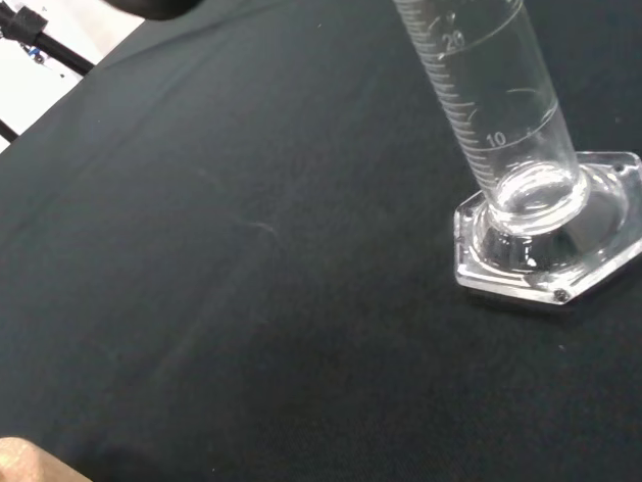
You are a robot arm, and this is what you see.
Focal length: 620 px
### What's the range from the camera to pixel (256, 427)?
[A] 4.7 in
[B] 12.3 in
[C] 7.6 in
C

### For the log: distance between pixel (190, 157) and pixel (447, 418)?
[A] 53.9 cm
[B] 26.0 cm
B

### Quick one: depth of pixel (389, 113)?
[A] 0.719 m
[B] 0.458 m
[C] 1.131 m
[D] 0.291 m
D

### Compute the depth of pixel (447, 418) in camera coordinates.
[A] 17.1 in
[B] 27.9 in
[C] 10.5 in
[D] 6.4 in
D

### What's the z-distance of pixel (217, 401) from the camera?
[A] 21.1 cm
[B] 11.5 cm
A

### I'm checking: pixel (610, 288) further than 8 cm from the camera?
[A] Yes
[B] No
A

